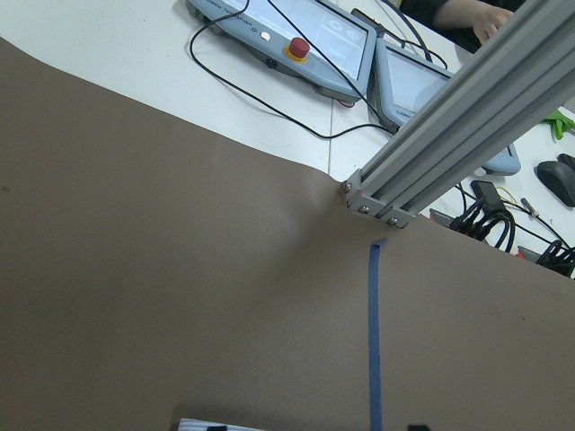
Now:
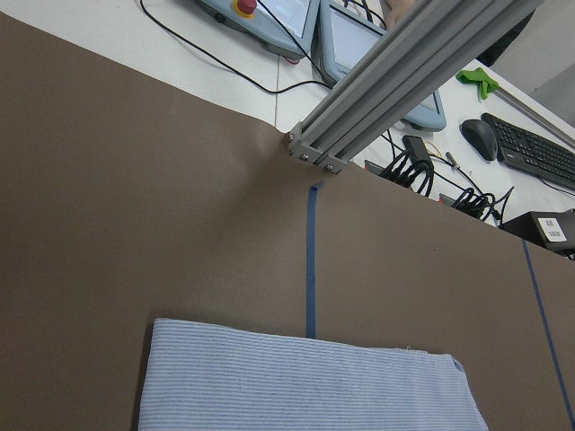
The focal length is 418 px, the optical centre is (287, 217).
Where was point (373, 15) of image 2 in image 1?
[432, 55]
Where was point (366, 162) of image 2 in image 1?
[431, 211]
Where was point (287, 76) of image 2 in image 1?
[342, 120]
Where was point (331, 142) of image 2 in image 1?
[396, 193]
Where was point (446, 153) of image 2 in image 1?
[522, 199]
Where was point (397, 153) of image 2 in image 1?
[468, 201]
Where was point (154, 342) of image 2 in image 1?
out of view
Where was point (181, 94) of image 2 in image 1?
[226, 142]
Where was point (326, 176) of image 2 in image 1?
[390, 231]
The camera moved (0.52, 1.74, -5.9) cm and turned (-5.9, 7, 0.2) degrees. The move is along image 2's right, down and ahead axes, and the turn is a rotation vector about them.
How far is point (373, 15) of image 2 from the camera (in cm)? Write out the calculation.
Same point in image 1: (432, 55)
Lens distortion: small
Corrected for the turn = (432, 55) rotated by (5.9, -7, -0.2) degrees = (381, 10)
Parallax in x = 381 − 373 = 8 px, too small to triangulate
Estimated depth ≈ 94.2 cm
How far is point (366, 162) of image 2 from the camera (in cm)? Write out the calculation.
Same point in image 1: (431, 211)
Lens distortion: small
Corrected for the turn = (431, 211) rotated by (5.9, -7, -0.2) degrees = (377, 168)
Parallax in x = 377 − 366 = 11 px
Pixels from centre = 377 − 287 = 90 px
Depth = (focal length × move right − pixels from centre × move ahead) ÷ parallax = (418 × 0.52 − 90 × (-5.9)) ÷ 11 = (217.36 − (-531)) ÷ 11 = 748.36 ÷ 11 = 68.0 cm
